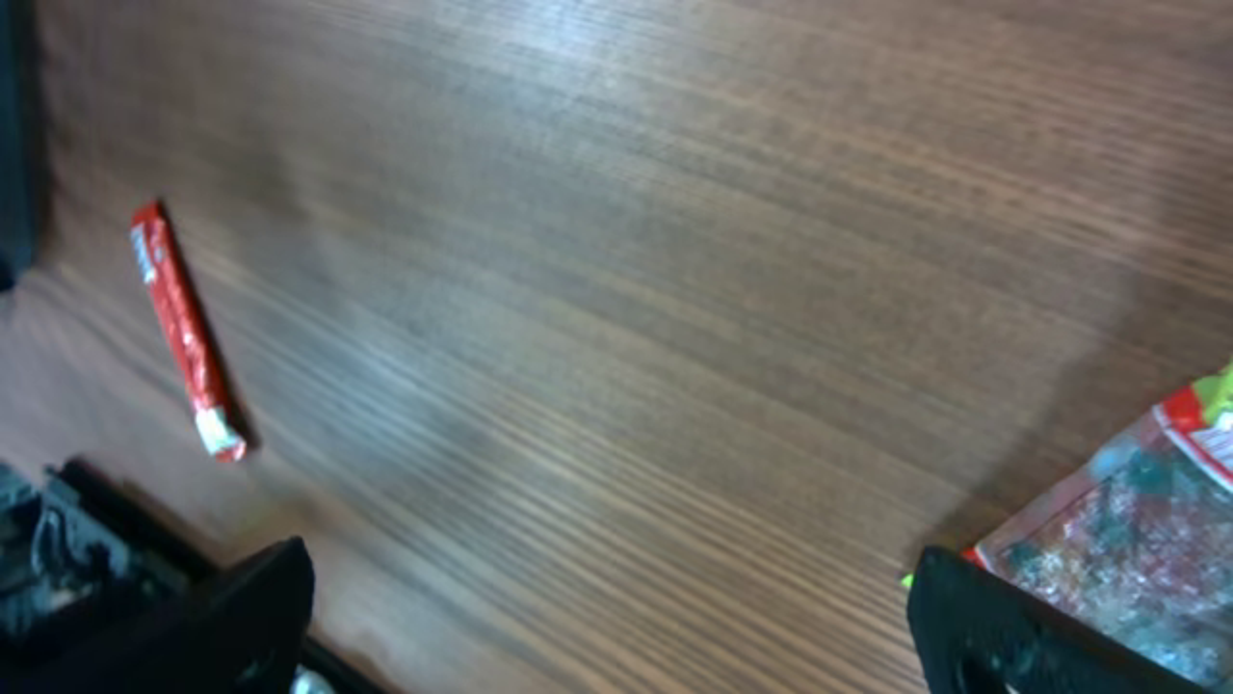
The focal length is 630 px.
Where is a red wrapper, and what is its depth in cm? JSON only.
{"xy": [157, 249], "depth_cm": 35.3}
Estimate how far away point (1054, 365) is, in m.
0.190
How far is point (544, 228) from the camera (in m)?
0.253
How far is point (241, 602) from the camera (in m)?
0.077
